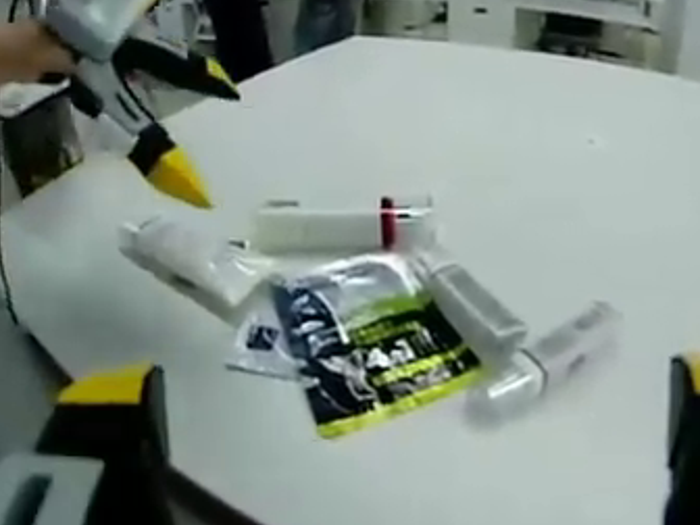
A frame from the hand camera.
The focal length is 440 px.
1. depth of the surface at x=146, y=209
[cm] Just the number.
48.6
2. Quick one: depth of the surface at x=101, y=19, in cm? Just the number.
20.4
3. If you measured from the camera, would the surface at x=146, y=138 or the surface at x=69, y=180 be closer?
surface at x=146, y=138
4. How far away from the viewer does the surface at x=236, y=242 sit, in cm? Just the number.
42.6
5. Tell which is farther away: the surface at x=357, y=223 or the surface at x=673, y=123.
surface at x=673, y=123
